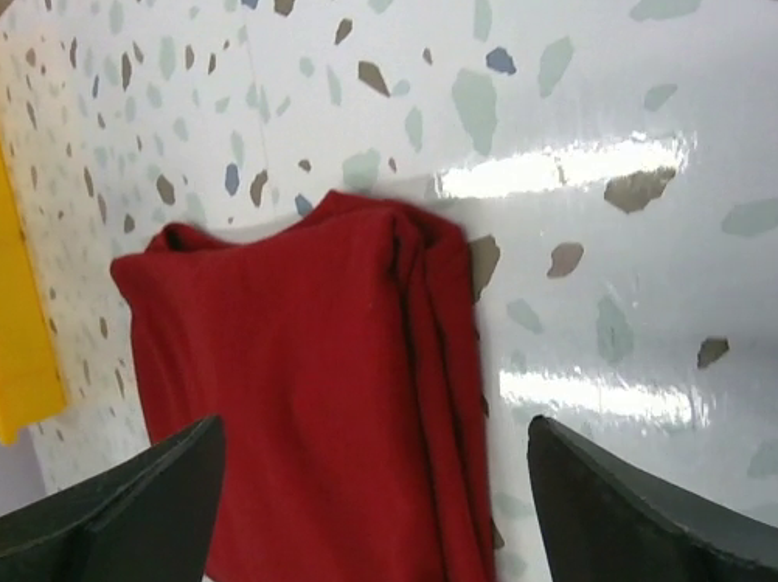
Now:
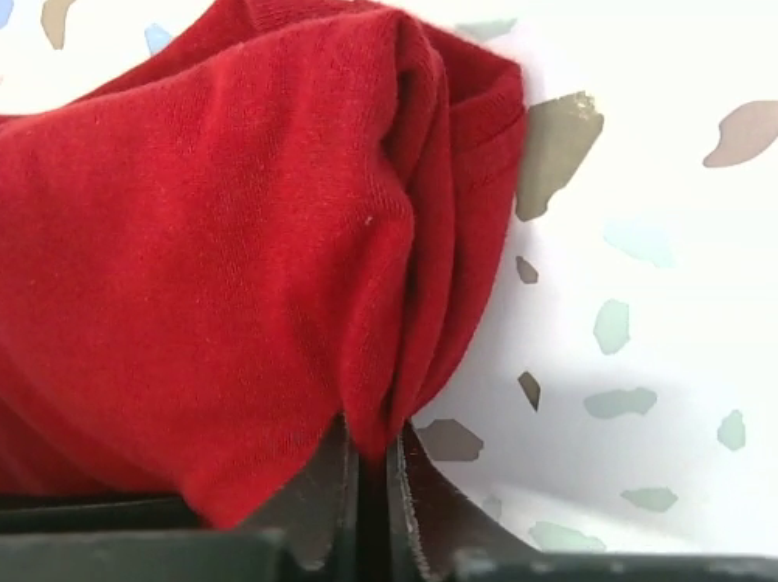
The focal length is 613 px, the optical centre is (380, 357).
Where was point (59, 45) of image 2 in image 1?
[257, 205]
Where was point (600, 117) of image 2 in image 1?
[498, 248]
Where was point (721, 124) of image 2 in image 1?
[552, 254]
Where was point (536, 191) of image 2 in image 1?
[474, 287]
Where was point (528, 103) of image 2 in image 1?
[466, 240]
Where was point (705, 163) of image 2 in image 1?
[548, 275]
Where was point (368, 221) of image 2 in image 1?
[378, 305]
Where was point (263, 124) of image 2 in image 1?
[333, 255]
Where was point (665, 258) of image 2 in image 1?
[538, 326]
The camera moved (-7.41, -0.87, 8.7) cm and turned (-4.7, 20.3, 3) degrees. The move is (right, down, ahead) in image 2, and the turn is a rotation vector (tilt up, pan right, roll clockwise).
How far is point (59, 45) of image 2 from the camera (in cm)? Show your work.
Match in image 1: (257, 205)
Lens distortion: small
Corrected for the turn = (257, 205) rotated by (4.7, -20.3, -3) degrees = (-17, 136)
Parallax in y = 136 - 45 = 91 px
Pixels from centre = 136 - 357 = -221 px
Depth = (focal length * move down - pixels from centre * move ahead) / parallax = (613 * (-0.87) - (-221) * 8.7) / 91 = (-533.31 - (-1922.7)) / 91 = 1389.39 / 91 = 15.3 cm
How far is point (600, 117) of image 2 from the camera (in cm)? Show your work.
Match in image 1: (498, 248)
Lens distortion: small
Corrected for the turn = (498, 248) rotated by (4.7, -20.3, -3) degrees = (271, 195)
Parallax in x = 271 - 600 = -329 px
Pixels from centre = 271 - 380 = -109 px
Depth = (focal length * move right - pixels from centre * move ahead) / parallax = (613 * (-7.41) - (-109) * 8.7) / (-329) = (-4542.33 - (-948.3)) / (-329) = -3594.03 / (-329) = 10.9 cm
